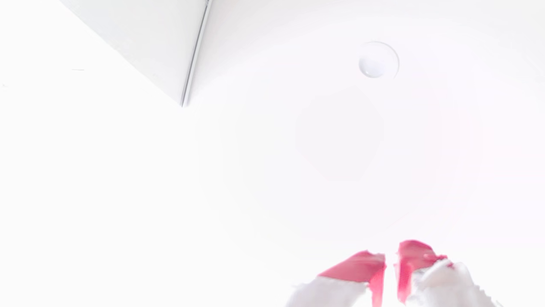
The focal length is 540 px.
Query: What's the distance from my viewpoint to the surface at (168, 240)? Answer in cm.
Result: 23.5 centimeters.
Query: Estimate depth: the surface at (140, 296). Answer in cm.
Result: 23.6 centimeters.
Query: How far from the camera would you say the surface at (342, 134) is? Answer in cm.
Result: 22.1 centimeters.
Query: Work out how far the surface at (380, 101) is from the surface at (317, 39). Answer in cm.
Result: 4.0 centimeters.
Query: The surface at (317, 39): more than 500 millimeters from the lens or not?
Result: No.
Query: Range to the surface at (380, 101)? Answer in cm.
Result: 21.8 centimeters.
